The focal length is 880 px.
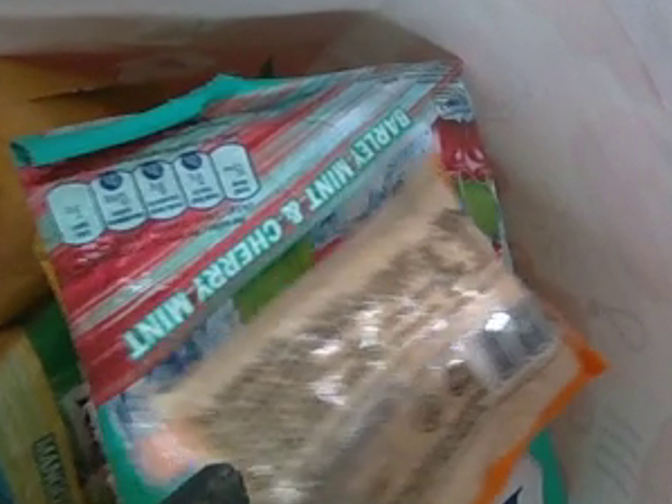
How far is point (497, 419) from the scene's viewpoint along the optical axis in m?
0.205

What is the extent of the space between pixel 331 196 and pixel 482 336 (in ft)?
0.154

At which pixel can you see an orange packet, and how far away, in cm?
(369, 388), 18.8 cm

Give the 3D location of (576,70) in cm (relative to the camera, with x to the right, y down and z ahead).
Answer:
(5.9, -4.4, 20.8)

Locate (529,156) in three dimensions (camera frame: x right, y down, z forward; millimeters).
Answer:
(55, -27, 245)

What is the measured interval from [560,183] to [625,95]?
4.4cm

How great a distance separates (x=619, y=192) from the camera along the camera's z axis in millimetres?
214

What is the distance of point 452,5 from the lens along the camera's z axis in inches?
9.00

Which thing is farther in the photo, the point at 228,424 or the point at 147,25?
the point at 147,25

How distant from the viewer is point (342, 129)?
20.9 cm

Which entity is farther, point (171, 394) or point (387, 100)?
point (387, 100)

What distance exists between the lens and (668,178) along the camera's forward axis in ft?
0.640

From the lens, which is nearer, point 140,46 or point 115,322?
point 115,322

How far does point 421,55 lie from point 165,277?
0.386ft

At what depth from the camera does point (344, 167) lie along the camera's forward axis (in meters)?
0.207

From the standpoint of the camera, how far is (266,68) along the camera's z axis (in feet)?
0.964

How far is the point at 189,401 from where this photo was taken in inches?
6.96

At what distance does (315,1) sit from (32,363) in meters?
0.121
